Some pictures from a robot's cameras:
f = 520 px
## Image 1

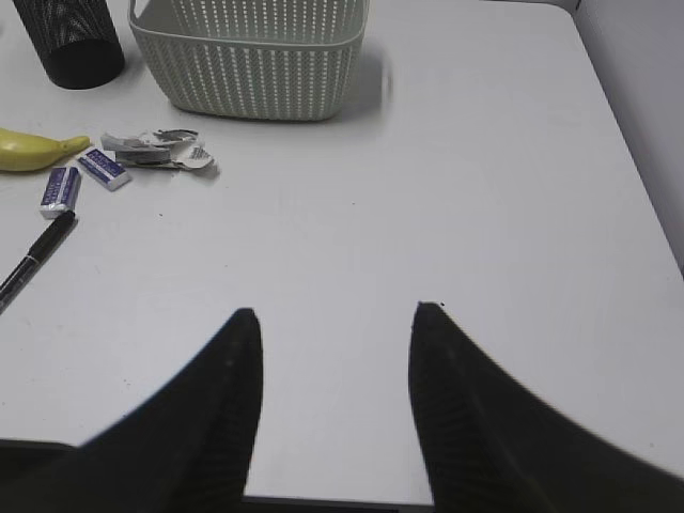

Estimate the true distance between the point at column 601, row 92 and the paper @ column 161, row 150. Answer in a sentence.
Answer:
The straight-line distance between the point at column 601, row 92 and the paper @ column 161, row 150 is 44.2 cm.
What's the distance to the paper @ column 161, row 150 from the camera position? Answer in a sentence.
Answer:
Along the camera's viewing axis, the paper @ column 161, row 150 is 44.9 cm out.
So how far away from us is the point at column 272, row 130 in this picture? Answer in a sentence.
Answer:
From the viewpoint of this photo, the point at column 272, row 130 is 50.0 cm away.
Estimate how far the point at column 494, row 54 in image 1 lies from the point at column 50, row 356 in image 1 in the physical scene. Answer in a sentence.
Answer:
Measured in 3D, the distance from the point at column 50, row 356 in image 1 to the point at column 494, row 54 in image 1 is 51.8 cm.
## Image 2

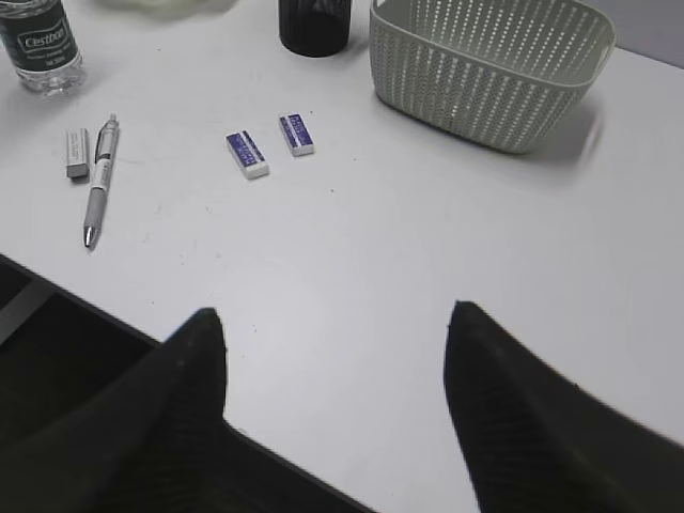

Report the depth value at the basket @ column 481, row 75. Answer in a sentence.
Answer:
From the viewpoint of this photo, the basket @ column 481, row 75 is 43.3 cm away.
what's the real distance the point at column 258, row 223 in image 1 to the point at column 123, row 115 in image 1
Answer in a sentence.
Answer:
The distance from the point at column 258, row 223 in image 1 to the point at column 123, row 115 in image 1 is 19.2 cm.
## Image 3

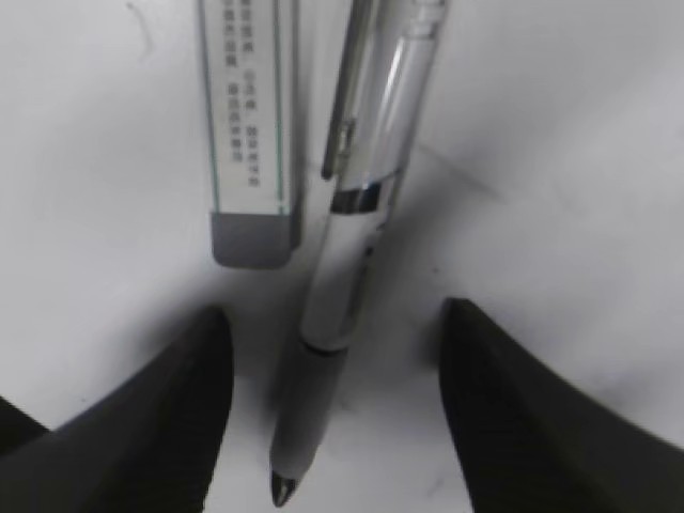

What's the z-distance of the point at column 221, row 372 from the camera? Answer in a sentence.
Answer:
The point at column 221, row 372 has a depth from the camera of 10.9 cm.
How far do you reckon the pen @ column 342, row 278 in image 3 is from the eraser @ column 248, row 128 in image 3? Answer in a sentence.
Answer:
The direct distance between the pen @ column 342, row 278 in image 3 and the eraser @ column 248, row 128 in image 3 works out to 3.5 cm.
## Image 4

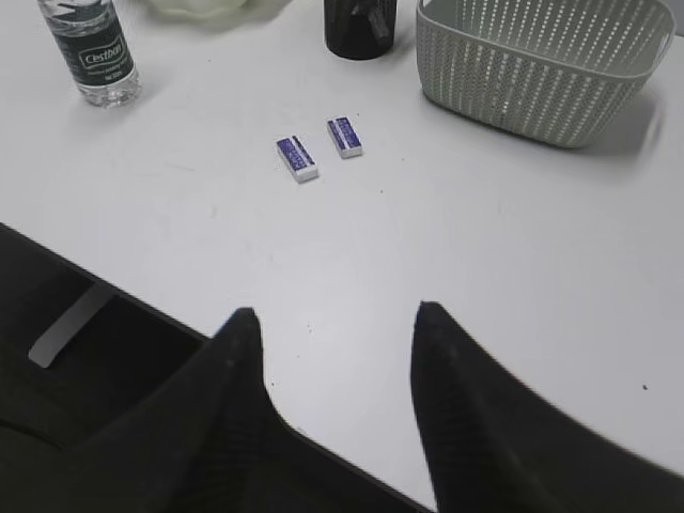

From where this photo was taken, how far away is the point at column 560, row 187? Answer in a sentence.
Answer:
The estimated depth of the point at column 560, row 187 from the camera is 45.0 cm.
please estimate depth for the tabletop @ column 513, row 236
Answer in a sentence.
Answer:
The camera is separated from the tabletop @ column 513, row 236 by 41.7 cm.
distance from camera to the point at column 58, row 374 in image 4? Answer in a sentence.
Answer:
From the lens, the point at column 58, row 374 in image 4 is about 112.7 cm away.
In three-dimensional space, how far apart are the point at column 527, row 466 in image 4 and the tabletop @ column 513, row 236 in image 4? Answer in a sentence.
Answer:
Measured point to point, the point at column 527, row 466 in image 4 and the tabletop @ column 513, row 236 in image 4 are 37.3 cm apart.
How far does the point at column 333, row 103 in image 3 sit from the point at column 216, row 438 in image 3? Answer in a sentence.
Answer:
Going straight from the point at column 216, row 438 in image 3 to the point at column 333, row 103 in image 3 covers 7.1 cm.
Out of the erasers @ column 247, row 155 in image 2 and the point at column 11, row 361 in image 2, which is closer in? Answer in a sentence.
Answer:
Between the point at column 11, row 361 in image 2 and the erasers @ column 247, row 155 in image 2, the nearer to the camera turns out to be the erasers @ column 247, row 155 in image 2.
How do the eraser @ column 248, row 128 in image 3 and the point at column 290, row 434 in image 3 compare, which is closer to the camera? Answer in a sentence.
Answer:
Of the eraser @ column 248, row 128 in image 3 and the point at column 290, row 434 in image 3, nearest the camera position is the eraser @ column 248, row 128 in image 3.
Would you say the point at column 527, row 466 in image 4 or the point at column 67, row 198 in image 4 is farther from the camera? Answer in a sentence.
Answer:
Of the two, the point at column 527, row 466 in image 4 and the point at column 67, row 198 in image 4, the farther is the point at column 67, row 198 in image 4.
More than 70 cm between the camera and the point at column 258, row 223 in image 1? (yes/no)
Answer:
no
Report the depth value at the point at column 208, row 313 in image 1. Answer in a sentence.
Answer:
The distance from the camera to the point at column 208, row 313 in image 1 is 37.6 cm.
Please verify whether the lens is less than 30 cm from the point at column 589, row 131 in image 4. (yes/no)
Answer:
no
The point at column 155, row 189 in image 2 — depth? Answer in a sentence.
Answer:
The range from the camera to the point at column 155, row 189 in image 2 is 43.5 cm.
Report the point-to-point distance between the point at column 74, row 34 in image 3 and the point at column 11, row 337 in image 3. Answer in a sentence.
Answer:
Between the point at column 74, row 34 in image 3 and the point at column 11, row 337 in image 3, the distance is 7.3 cm.
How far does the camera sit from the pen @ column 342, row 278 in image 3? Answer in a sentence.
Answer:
Measured from the camera, the pen @ column 342, row 278 in image 3 is 10.6 cm away.
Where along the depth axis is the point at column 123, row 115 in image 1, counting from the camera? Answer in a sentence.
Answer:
Relative to the camera, the point at column 123, row 115 in image 1 sits at a depth of 50.5 cm.
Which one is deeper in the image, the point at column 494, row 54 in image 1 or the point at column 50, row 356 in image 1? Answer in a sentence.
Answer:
Of the point at column 50, row 356 in image 1 and the point at column 494, row 54 in image 1, the one farther from the camera is the point at column 494, row 54 in image 1.
